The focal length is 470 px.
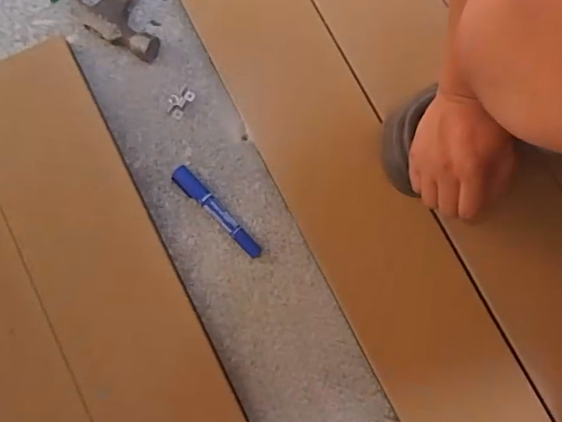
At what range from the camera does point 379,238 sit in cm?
54.2

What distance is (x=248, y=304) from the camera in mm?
557

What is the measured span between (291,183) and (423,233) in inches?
6.35

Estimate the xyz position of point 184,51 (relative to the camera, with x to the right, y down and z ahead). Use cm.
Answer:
(-12.4, -20.4, 60.5)

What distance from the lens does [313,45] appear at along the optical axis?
58.5cm

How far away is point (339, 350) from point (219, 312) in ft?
0.484

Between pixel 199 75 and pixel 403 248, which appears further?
pixel 199 75

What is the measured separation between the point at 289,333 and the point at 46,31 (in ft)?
1.614

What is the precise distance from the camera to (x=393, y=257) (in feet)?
1.765

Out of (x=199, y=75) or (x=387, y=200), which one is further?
(x=199, y=75)

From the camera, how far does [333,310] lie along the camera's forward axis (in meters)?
0.556

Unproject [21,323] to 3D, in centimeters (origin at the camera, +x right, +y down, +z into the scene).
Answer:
(-32.7, 14.2, 59.3)

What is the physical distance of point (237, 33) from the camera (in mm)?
583

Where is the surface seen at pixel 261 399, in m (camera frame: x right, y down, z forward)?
(-0.022, 0.215, 0.538)

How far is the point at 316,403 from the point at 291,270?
15.4 centimetres

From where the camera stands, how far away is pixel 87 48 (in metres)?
0.597

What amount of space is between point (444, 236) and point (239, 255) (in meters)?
0.239

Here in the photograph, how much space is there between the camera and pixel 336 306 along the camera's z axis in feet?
1.824

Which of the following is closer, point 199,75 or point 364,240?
point 364,240

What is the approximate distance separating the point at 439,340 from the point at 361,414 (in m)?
0.122

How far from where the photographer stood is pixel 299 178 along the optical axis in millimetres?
553
